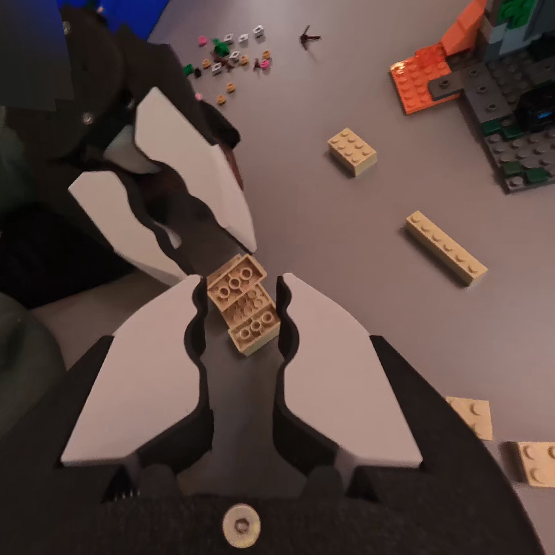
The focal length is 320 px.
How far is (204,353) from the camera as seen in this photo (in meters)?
0.202

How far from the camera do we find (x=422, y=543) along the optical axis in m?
0.048

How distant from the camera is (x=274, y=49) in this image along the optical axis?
12.43 inches

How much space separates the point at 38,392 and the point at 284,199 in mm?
215

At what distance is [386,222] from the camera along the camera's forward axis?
20.9 cm

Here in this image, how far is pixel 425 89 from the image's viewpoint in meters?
0.240

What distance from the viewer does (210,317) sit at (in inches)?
8.35

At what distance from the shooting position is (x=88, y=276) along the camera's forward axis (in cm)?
24.4

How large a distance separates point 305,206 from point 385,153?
0.062 m

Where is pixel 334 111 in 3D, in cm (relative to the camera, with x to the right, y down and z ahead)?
(4.1, -12.5, 26.1)

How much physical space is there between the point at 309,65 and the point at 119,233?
22.8 centimetres

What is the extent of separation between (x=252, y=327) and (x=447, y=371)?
101mm

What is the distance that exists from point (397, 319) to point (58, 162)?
0.660ft

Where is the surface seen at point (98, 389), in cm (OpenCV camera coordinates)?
(-4.3, 2.7, 7.1)

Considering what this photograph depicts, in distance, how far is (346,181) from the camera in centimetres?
23.0

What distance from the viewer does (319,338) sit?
9.3 cm

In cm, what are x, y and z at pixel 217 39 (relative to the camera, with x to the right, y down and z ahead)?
(-6.2, -23.2, 33.0)
